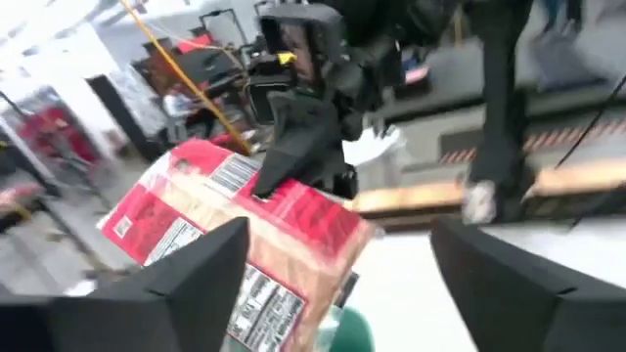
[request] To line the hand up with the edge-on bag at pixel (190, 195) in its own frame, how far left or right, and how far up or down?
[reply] 0.097 metres to the left, 0.029 metres down
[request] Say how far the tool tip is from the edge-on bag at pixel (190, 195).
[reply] 0.145 metres
